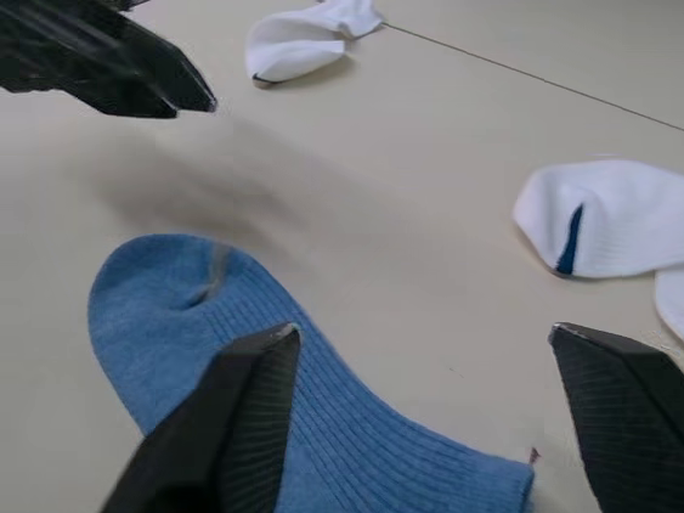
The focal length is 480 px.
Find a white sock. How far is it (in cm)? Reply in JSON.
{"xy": [289, 45], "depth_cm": 41.8}
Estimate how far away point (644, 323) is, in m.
0.199
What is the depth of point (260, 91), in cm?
37.5
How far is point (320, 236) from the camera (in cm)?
25.4
